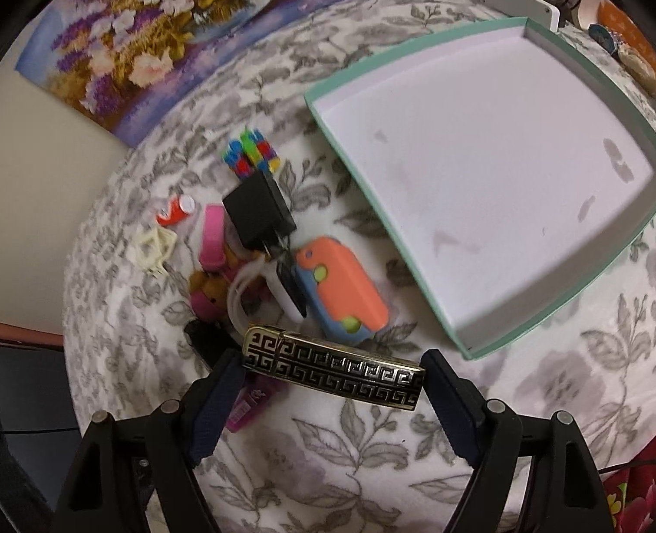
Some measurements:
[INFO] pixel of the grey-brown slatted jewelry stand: Not in this picture
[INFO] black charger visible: Yes
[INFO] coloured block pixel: column 251, row 153
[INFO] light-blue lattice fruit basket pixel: Not in this picture
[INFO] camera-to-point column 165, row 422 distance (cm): 5.9
